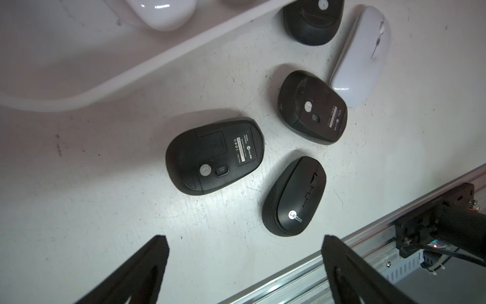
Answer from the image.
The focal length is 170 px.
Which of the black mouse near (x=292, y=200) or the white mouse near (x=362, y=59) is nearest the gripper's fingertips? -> the black mouse
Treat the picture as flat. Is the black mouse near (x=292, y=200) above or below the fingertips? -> above
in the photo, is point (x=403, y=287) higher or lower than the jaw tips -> lower
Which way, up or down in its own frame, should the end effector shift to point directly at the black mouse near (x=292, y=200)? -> down
